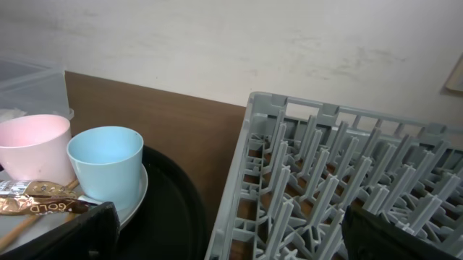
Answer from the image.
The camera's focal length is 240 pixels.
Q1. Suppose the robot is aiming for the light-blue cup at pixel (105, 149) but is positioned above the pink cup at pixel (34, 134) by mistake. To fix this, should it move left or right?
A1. Right.

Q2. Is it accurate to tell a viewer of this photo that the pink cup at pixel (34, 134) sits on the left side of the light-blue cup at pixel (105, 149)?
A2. Yes.

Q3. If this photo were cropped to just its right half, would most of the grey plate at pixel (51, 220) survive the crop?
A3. No.

